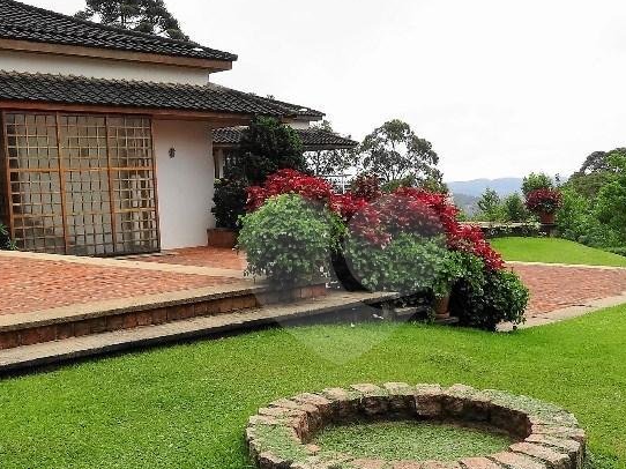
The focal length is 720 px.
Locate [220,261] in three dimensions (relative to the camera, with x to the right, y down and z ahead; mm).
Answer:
(-1335, 404, 10522)

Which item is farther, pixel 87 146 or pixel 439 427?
pixel 87 146

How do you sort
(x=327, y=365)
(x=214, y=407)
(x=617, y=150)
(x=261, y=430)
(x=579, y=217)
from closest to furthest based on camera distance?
(x=261, y=430)
(x=214, y=407)
(x=327, y=365)
(x=579, y=217)
(x=617, y=150)

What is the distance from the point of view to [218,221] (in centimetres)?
1404

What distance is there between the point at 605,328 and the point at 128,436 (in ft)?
15.7

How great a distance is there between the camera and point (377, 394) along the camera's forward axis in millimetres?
3754

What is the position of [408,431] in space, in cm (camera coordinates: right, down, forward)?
(48, 100, 359)

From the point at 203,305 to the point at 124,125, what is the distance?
26.0ft

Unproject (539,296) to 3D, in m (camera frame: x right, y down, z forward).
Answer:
(2.89, 0.79, 9.08)

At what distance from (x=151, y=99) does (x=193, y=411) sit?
9872 mm

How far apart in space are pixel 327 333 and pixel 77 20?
13508 millimetres

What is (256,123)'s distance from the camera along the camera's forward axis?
13.6 m

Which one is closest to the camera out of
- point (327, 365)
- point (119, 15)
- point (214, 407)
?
point (214, 407)

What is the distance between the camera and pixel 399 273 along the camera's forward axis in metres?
6.57

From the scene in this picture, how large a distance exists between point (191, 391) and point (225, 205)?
32.2 ft

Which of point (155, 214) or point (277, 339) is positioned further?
point (155, 214)

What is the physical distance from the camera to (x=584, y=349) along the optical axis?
220 inches

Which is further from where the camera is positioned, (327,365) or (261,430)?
(327,365)

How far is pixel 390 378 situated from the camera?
4.56 m

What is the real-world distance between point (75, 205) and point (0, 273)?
17.3 ft

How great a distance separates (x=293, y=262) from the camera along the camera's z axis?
625 cm

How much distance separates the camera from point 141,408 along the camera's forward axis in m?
3.86

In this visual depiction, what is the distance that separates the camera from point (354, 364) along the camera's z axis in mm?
4849
